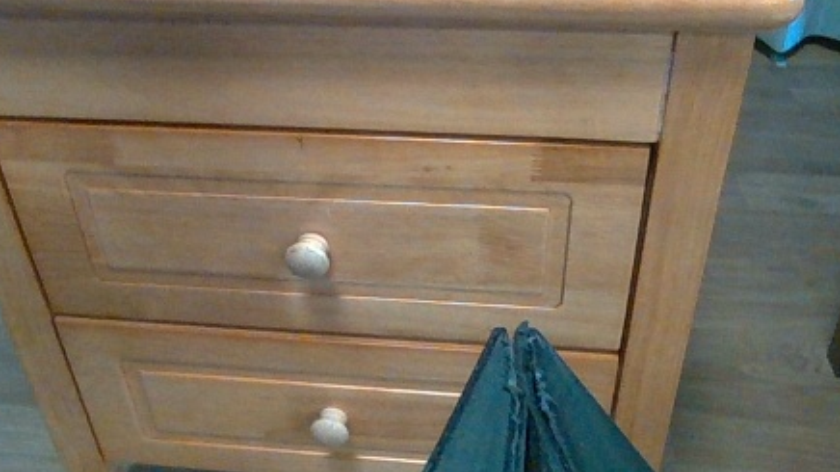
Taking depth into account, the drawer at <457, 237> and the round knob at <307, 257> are 8.5 cm apart.
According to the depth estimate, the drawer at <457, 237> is 43.4 cm from the camera.
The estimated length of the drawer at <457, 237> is 36.4 cm.
